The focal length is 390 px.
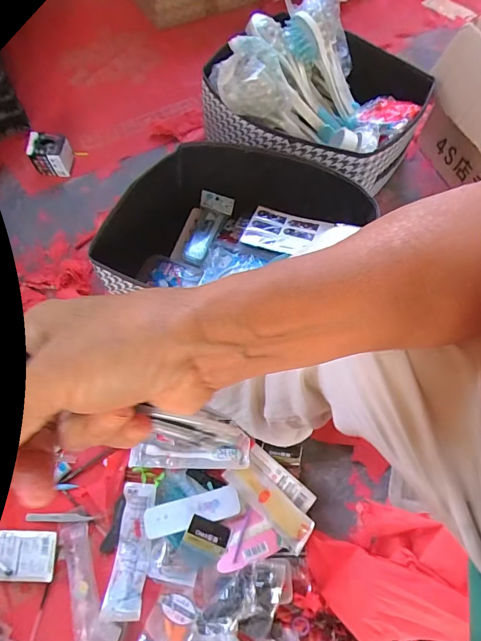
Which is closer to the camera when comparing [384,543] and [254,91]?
[384,543]

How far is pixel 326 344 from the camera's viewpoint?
19.2cm

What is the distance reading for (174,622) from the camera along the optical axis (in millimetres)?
524

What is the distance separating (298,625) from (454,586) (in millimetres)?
215

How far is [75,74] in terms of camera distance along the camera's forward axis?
1.02 meters

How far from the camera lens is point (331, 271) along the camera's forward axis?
0.19 m

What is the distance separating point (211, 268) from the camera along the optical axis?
0.71 metres

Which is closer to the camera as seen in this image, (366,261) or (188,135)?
(366,261)

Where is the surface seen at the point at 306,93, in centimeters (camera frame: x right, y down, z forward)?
(13.5, -46.2, 78.4)

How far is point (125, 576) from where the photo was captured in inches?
21.94

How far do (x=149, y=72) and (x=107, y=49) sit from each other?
4.85 inches

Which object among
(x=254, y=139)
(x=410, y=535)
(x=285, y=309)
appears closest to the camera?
(x=285, y=309)

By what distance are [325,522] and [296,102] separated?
0.74m

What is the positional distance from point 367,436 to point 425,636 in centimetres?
32.4

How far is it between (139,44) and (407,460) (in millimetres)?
1207

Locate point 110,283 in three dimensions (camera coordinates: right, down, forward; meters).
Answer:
(-0.209, -0.059, 0.618)

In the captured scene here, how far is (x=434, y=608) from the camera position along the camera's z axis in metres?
0.46

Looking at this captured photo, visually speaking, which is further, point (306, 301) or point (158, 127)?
point (158, 127)

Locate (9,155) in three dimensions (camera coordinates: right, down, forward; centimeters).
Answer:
(-52.1, -37.2, 86.9)

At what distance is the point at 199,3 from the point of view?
41.72 inches

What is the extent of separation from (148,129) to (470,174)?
2.497 ft

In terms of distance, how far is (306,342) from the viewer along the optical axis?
0.18m

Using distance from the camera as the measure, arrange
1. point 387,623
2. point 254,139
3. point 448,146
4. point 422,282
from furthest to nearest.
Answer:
point 448,146, point 254,139, point 387,623, point 422,282
